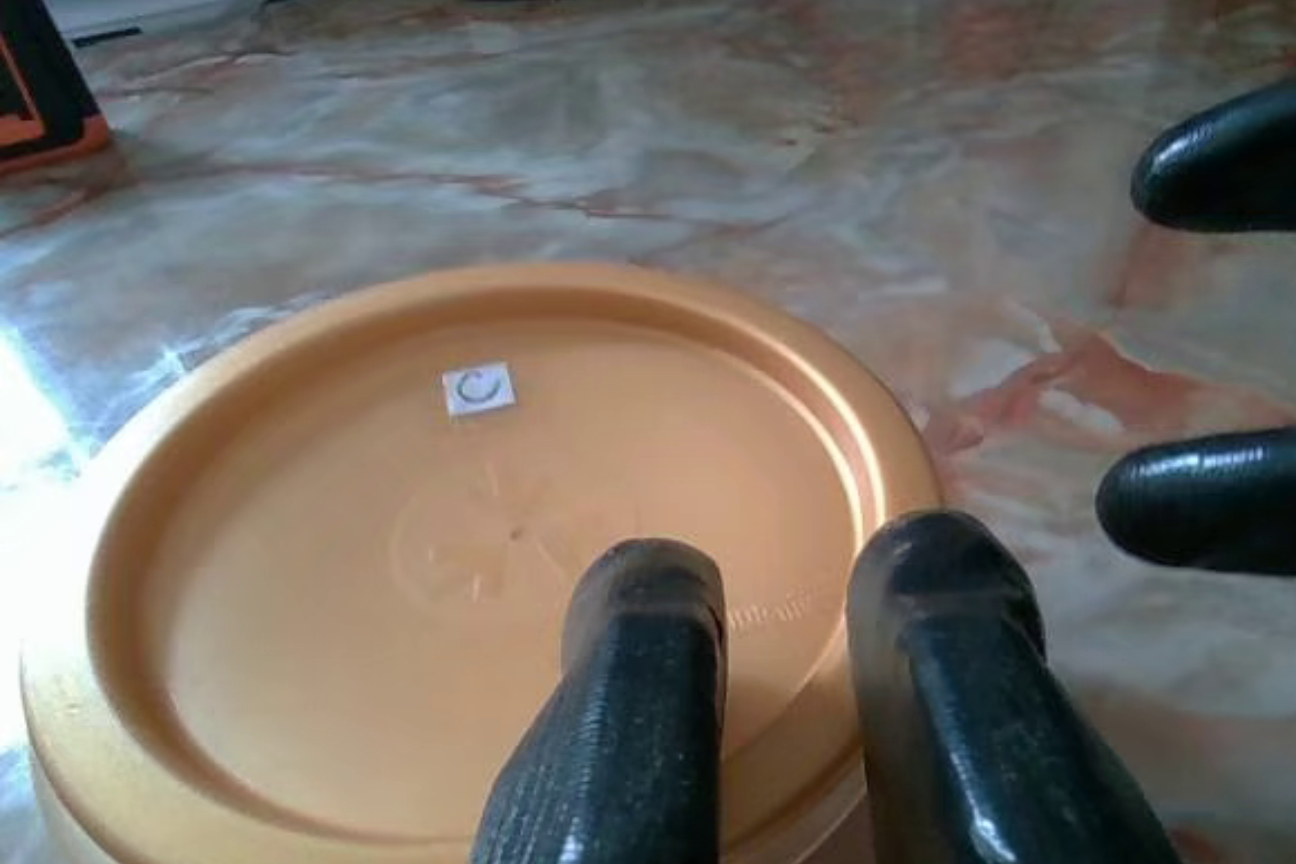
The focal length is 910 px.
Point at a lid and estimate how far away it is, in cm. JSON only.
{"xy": [380, 557], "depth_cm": 13.3}
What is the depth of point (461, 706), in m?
0.12
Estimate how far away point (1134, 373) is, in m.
0.24
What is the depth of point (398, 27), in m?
0.57
